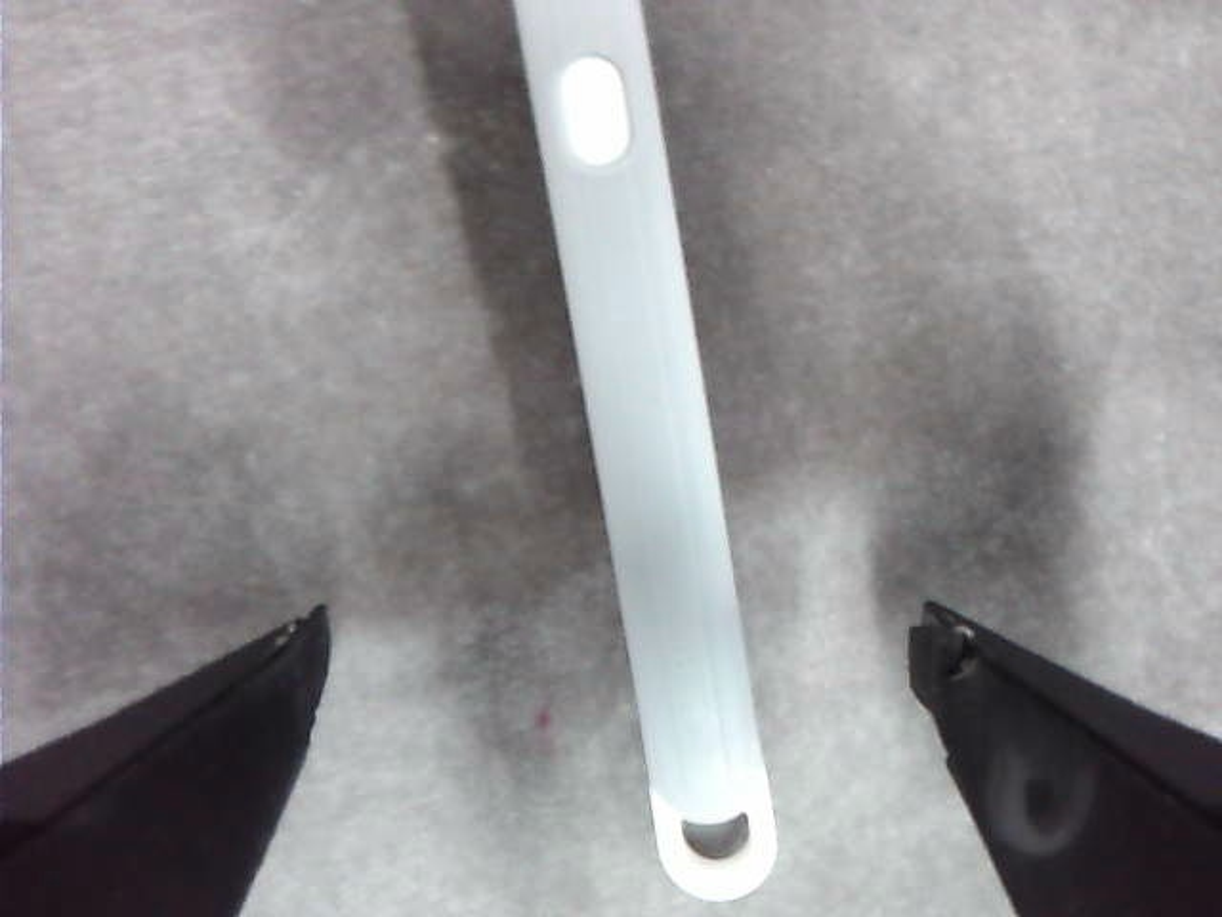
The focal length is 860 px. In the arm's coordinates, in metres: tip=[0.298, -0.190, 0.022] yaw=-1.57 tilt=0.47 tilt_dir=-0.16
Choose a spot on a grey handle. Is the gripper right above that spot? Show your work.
Grey handle: pixel (640, 480)
Going straight down, the gripper lands at: (624, 635)
Offset right in the image ≈ 0.002 m
Offset up in the image ≈ 0.022 m
Image right, in the arm's axes = (cos(yaw), sin(yaw)) = (cos(-1.57), sin(-1.57)) = (0.001, -1.000)
Image up, in the arm's axes = (-sin(yaw), cos(yaw)) = (1.000, 0.001)
Move = offset right * image right + offset up * image up = 0.002 * (0.001, -1.000) + 0.022 * (1.000, 0.001) = (0.022, -0.002) m
New position = tip + move = (0.298, -0.190) + (0.022, -0.002) = (0.320, -0.192) m
Length of the move = sqrt(0.022^2 + (-0.002)^2) = 0.022 m
Lined up (within 0.02 m)? 0.022 >= 0.02, so no
